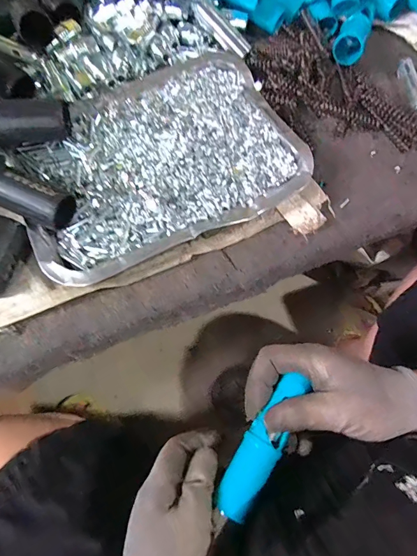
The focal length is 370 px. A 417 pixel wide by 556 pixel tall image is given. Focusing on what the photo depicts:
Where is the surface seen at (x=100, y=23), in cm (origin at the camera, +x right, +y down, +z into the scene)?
(-12.1, -28.6, 41.3)

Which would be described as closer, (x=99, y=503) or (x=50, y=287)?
(x=50, y=287)

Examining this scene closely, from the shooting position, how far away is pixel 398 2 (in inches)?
17.17

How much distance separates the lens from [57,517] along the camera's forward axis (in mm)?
308

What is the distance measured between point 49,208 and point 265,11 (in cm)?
35.7

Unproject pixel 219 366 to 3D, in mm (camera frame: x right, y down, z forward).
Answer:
(24, 204, 851)

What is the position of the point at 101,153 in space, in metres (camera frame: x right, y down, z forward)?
(-0.100, -0.115, 0.342)

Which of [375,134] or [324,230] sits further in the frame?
[375,134]

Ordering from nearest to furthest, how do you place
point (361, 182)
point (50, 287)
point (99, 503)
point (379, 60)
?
point (50, 287), point (99, 503), point (361, 182), point (379, 60)

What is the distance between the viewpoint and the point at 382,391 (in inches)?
10.86

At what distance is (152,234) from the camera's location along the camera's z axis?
1.046ft

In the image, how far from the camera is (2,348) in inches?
11.42

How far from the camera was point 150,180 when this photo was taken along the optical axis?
1.073ft

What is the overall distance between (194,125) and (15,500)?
14.27 inches

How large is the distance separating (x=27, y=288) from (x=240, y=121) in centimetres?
24.1

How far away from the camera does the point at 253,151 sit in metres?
0.340

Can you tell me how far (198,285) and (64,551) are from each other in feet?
0.809

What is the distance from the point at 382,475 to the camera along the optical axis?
0.233m

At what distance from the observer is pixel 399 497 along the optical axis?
0.212 m

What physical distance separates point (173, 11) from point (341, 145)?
0.790ft

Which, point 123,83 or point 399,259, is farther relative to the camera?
point 399,259

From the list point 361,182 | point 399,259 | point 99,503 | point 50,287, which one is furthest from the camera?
point 399,259

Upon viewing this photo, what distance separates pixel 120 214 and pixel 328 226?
188 mm
